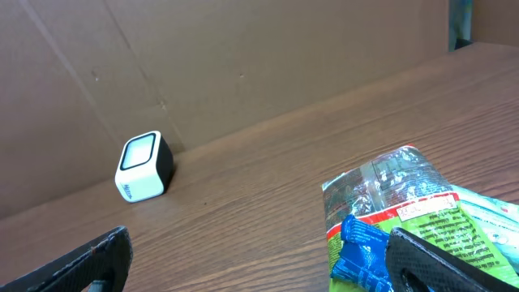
The along-axis distance from the fingertips to the white barcode scanner at (144, 169) works out to 34.9 centimetres.
Measured from the fingertips, the packet at (395, 193) is 21.4 centimetres away.
The white barcode scanner at (144, 169) is positioned to the gripper's left.
